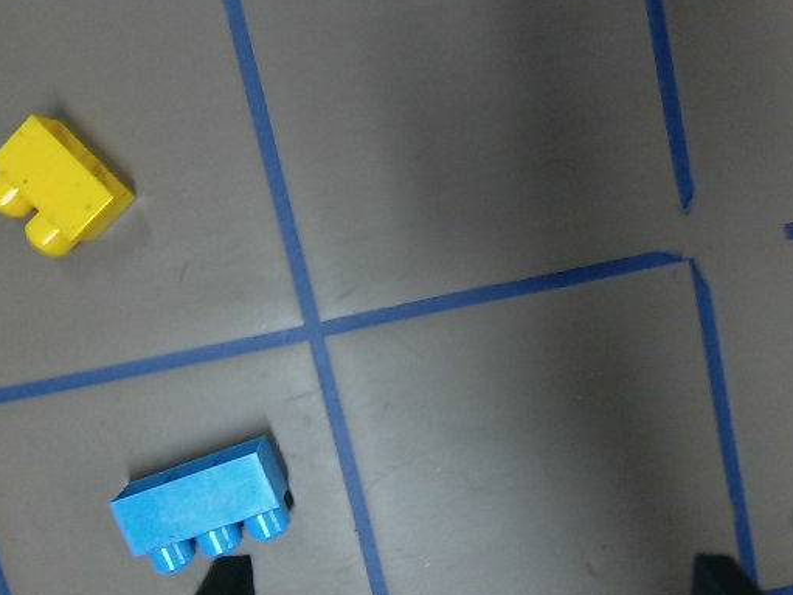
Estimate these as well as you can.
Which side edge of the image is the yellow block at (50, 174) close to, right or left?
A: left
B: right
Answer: A
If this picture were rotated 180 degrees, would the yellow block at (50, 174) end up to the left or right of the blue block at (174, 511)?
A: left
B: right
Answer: B
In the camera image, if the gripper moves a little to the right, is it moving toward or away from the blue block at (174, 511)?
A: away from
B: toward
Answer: A
